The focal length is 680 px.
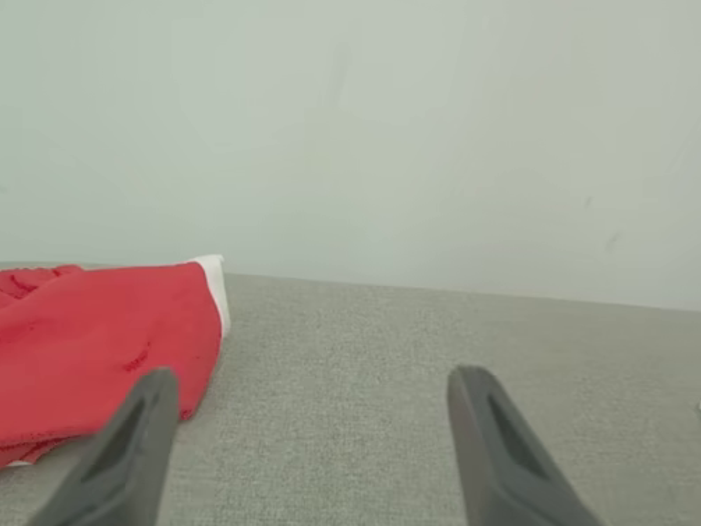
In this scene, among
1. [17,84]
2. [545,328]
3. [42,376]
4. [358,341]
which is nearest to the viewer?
[42,376]

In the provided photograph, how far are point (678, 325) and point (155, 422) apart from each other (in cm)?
44.6

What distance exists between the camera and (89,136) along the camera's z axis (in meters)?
0.61

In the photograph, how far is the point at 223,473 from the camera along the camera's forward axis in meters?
0.27

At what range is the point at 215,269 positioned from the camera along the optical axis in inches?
13.26

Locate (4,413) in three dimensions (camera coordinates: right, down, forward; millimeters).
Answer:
(-136, 59, 251)

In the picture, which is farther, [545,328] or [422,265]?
[422,265]

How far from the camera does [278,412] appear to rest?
31.2 centimetres

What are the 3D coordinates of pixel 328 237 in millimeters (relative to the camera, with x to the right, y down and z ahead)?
(-20, -22, 651)

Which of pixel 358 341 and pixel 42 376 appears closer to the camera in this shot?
pixel 42 376

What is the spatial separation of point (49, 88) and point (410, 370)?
0.44 meters

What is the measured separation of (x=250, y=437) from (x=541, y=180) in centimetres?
43.7

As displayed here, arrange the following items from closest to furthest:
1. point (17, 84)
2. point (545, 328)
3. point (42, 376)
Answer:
point (42, 376), point (545, 328), point (17, 84)

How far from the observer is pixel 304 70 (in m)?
0.60

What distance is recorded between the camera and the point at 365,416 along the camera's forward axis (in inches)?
12.43

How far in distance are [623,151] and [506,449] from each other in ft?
1.97

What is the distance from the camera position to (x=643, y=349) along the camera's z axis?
416 millimetres

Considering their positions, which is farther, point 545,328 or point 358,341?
point 545,328

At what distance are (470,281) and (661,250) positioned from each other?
0.593ft

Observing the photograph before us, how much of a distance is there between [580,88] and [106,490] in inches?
23.98

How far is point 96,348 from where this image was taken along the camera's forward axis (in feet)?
0.95

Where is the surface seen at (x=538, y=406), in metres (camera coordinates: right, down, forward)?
(0.095, 0.072, 0.336)

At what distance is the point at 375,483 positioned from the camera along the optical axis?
0.890 ft
